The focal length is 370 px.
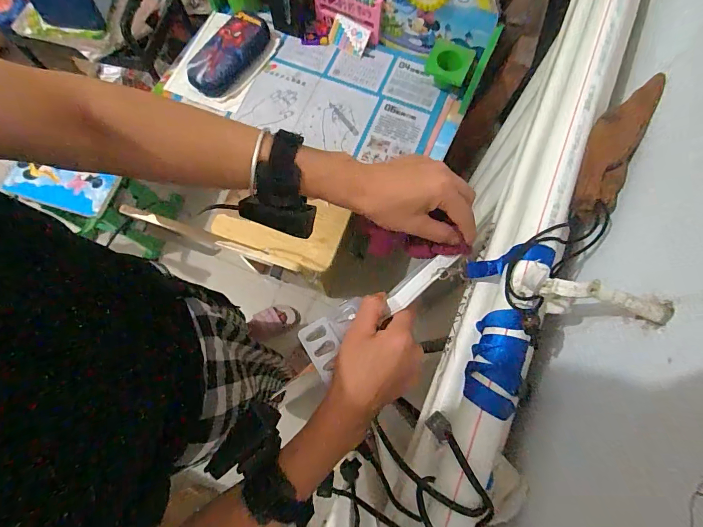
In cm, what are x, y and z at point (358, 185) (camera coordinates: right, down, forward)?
(0.6, -6.8, 32.0)

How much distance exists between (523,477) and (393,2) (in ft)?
2.902

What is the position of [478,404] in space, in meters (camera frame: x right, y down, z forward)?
(0.087, 0.097, 0.253)

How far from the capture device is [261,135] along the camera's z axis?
0.302 meters

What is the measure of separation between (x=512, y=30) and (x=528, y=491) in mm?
826

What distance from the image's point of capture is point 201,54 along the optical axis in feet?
2.730

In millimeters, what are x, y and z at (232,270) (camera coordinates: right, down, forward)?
(-419, 23, 1304)

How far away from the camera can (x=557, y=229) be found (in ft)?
0.933

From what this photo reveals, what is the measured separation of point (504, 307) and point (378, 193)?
139 mm

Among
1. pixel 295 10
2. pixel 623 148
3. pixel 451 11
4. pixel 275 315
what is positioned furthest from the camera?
pixel 275 315

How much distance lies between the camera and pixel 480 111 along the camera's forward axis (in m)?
0.836

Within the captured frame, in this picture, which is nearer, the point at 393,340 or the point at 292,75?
the point at 393,340

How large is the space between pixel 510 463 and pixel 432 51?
0.842 metres

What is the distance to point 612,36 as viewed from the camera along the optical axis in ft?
1.090

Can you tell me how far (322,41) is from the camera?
0.892 metres

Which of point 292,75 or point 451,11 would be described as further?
point 292,75

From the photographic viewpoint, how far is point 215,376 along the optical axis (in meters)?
0.435

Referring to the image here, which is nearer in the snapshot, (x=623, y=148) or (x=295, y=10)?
(x=623, y=148)

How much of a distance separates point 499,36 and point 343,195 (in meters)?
0.672

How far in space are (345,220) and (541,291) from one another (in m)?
0.706

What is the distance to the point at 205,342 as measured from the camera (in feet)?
1.384

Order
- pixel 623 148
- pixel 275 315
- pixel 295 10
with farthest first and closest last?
pixel 275 315 → pixel 295 10 → pixel 623 148

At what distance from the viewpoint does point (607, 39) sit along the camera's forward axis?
0.330 m
